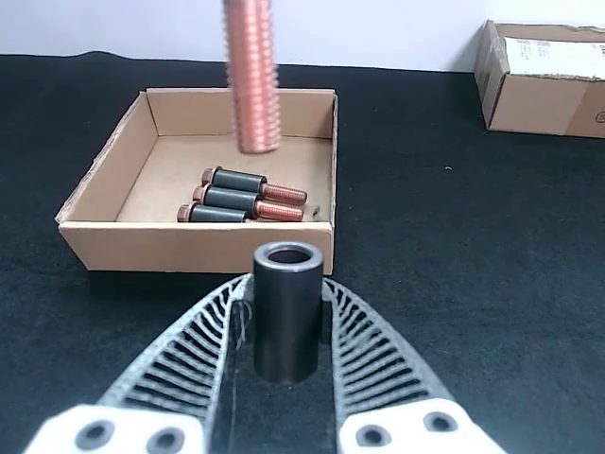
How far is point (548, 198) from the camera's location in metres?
0.31

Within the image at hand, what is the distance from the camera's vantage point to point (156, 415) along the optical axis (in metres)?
0.08

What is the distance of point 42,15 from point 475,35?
1.504 feet

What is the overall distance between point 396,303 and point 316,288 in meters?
0.15

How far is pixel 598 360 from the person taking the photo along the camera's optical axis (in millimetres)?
218

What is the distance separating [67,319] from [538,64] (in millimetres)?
409

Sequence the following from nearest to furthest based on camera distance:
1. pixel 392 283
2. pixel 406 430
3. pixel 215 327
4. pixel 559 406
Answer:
pixel 406 430 → pixel 215 327 → pixel 559 406 → pixel 392 283

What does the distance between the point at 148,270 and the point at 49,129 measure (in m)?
0.25

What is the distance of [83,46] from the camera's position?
0.49 metres

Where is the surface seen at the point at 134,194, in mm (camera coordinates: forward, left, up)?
(329, 124, 20)

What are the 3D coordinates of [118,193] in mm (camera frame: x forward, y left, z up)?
(316, 131, 20)

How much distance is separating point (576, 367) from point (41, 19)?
576 mm

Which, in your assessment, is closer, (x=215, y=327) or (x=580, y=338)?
(x=215, y=327)

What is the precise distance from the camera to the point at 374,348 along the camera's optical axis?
10.4cm

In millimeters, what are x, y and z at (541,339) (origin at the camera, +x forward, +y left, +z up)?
(230, -130, -63)

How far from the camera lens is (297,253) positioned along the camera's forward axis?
12.8 cm

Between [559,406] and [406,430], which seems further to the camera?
[559,406]

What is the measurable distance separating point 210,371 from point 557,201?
0.29 metres

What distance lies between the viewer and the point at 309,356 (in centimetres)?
12.2

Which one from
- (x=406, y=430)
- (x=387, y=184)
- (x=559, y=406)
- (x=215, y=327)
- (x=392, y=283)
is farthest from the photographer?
(x=387, y=184)

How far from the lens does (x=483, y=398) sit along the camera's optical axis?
21.0cm

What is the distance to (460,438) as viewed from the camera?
7.4 cm

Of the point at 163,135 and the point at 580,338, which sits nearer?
the point at 580,338
